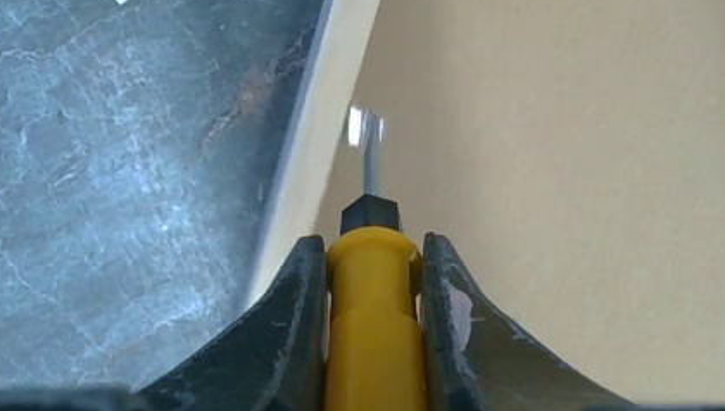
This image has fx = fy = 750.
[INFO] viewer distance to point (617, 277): 31.6 centimeters.
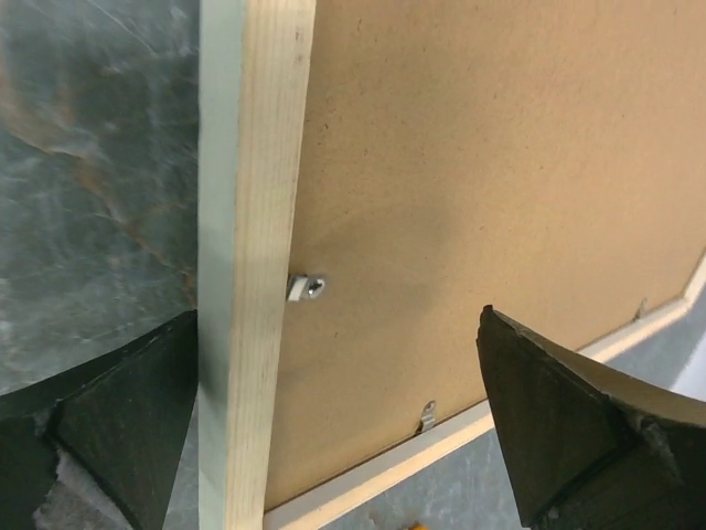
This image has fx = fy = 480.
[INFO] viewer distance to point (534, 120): 19.4 centimeters.
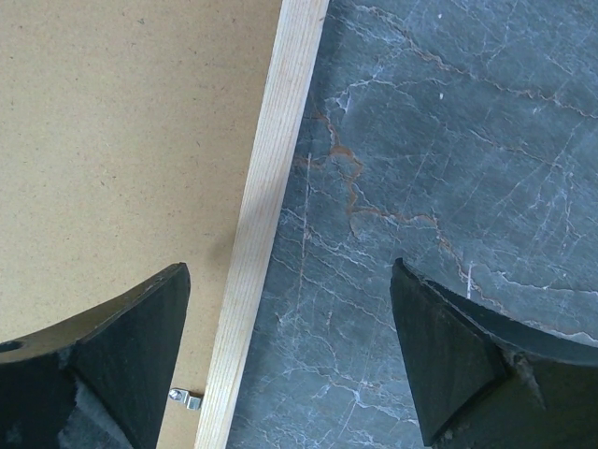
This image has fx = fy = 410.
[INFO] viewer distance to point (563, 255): 18.5 centimeters.
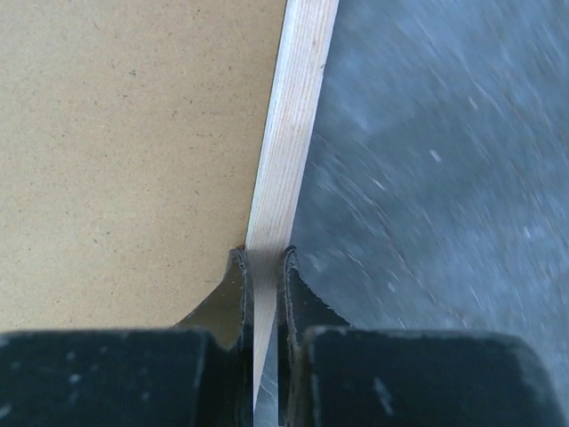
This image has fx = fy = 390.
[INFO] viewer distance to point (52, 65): 12.2 centimeters.
